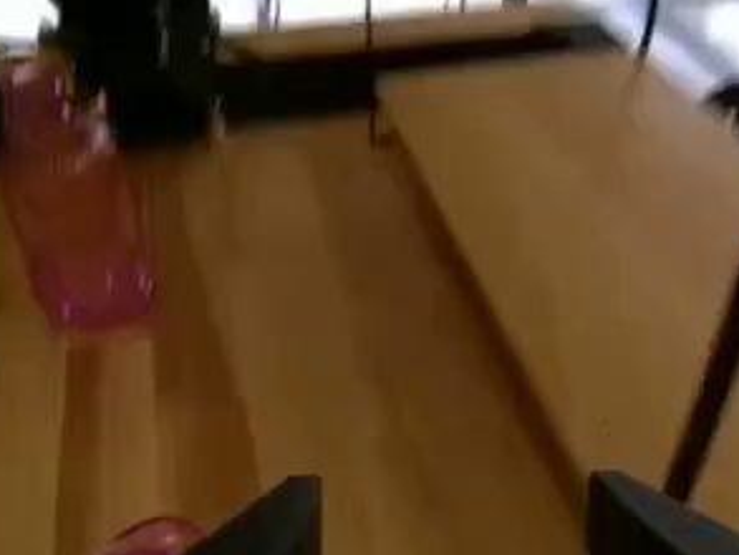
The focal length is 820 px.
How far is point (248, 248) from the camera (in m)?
0.490
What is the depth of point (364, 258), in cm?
48.0
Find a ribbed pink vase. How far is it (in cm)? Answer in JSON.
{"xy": [61, 175], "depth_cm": 38.5}
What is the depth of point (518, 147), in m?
0.486
